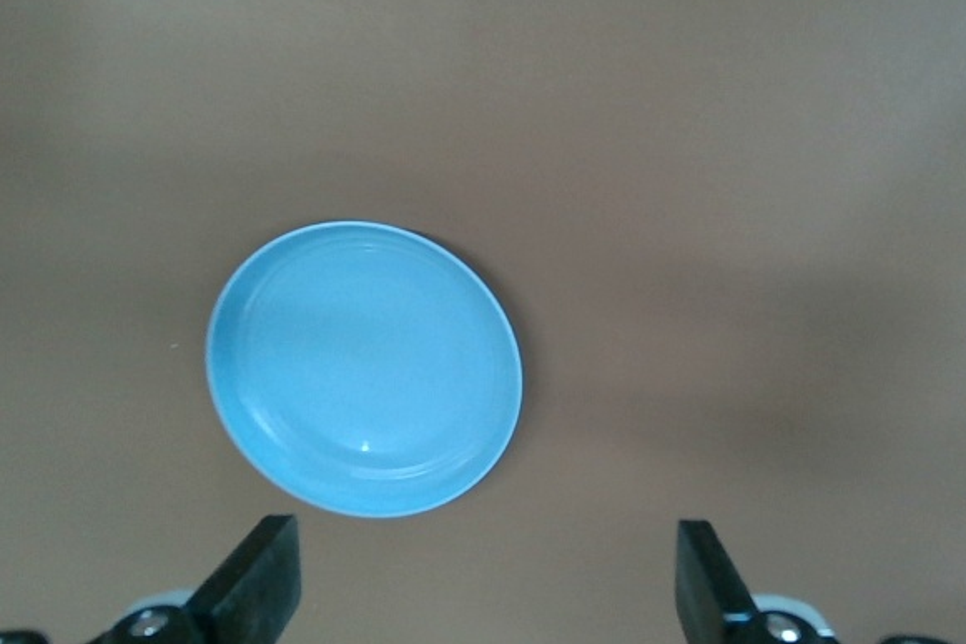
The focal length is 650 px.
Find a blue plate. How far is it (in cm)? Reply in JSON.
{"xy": [363, 360], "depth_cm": 41.7}
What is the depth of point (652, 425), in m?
0.426
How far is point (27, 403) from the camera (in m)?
0.439
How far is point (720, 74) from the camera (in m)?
0.367
